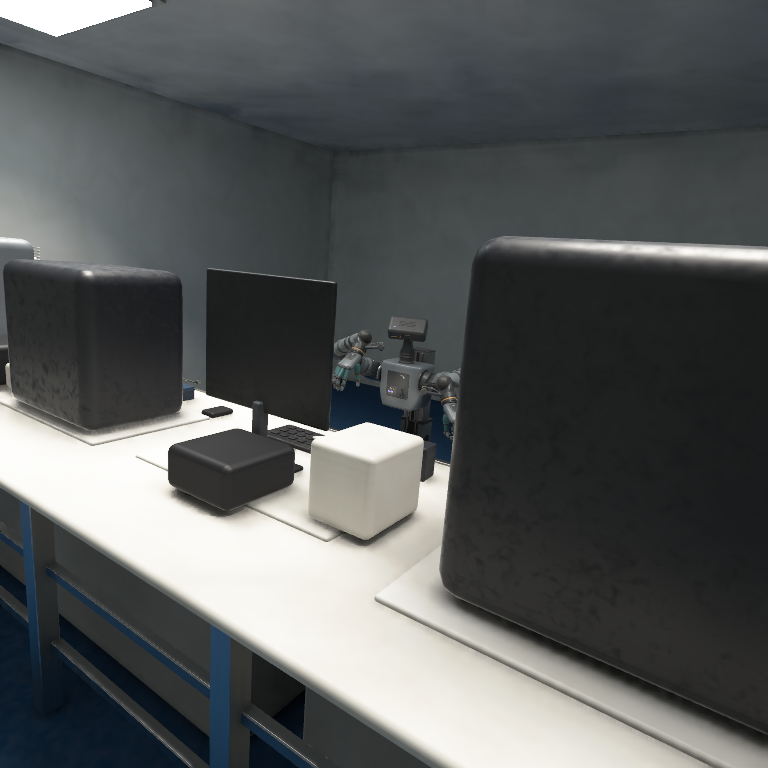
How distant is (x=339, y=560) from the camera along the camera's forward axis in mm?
1438

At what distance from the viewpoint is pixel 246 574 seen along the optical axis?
1.344 metres

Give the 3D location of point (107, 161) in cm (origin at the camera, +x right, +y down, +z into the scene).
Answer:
(-245.5, -197.6, 488.1)

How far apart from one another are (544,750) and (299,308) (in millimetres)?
1319

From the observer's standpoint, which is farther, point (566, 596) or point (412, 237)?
point (412, 237)

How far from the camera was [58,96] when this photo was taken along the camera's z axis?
447.0 cm

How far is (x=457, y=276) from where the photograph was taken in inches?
254.75

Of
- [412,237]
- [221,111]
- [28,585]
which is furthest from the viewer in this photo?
[412,237]

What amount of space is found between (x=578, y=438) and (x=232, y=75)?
454.5 centimetres

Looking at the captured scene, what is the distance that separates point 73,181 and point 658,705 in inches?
211.11

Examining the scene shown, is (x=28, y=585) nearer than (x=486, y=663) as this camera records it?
No

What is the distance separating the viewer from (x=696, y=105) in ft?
14.001

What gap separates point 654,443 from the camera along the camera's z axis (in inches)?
37.90

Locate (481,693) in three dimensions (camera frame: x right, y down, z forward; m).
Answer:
(0.182, 0.577, 1.025)

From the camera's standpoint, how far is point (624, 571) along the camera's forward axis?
1022mm

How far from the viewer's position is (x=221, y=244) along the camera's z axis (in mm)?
6043

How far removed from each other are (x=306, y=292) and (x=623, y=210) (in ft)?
15.329

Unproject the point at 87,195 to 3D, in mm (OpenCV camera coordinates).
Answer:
(-2586, -1644, 4796)

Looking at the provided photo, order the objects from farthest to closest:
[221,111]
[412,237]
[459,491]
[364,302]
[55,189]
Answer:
[364,302]
[412,237]
[221,111]
[55,189]
[459,491]

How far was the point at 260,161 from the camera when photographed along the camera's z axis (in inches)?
246.91

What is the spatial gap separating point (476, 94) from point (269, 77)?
166.5 cm

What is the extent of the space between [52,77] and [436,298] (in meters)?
4.241

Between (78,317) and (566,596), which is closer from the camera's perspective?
(566,596)
